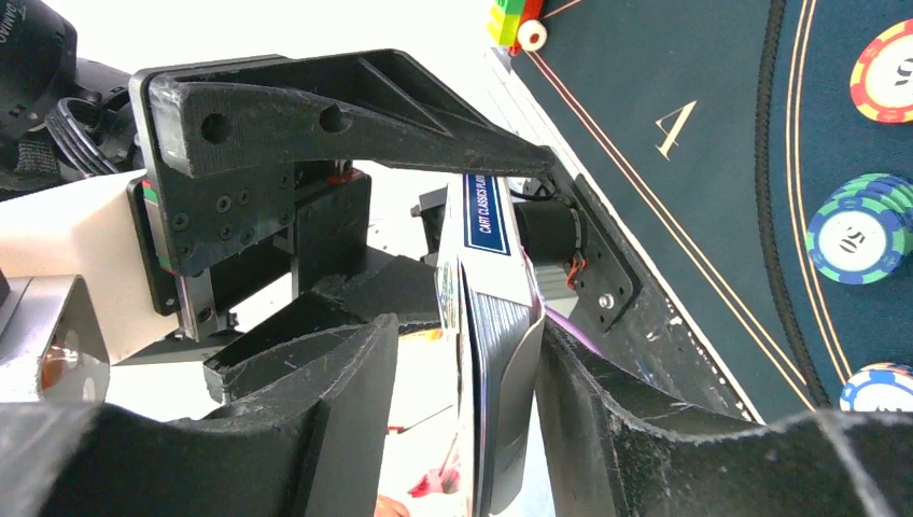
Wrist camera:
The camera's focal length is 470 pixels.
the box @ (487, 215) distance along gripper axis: 2.1 cm
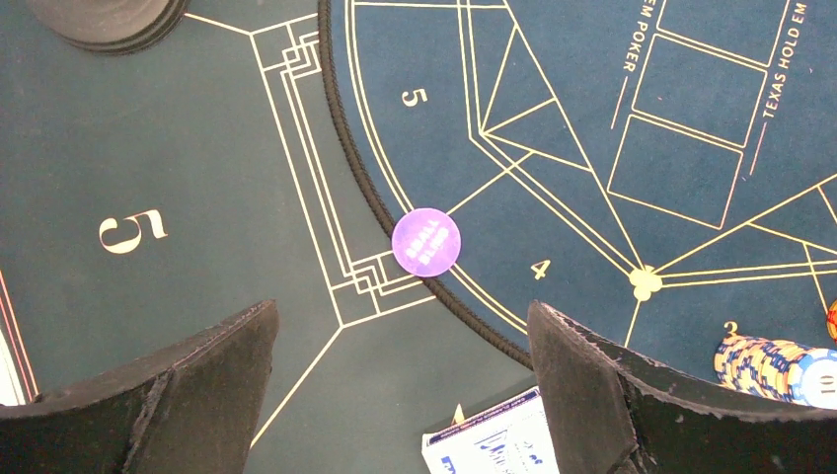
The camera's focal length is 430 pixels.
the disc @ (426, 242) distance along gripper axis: 11.3 cm
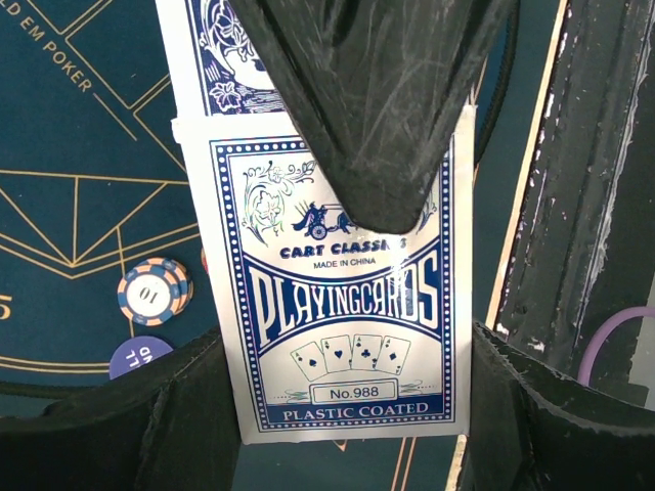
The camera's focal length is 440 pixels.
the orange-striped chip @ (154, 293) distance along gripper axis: 8.9 cm
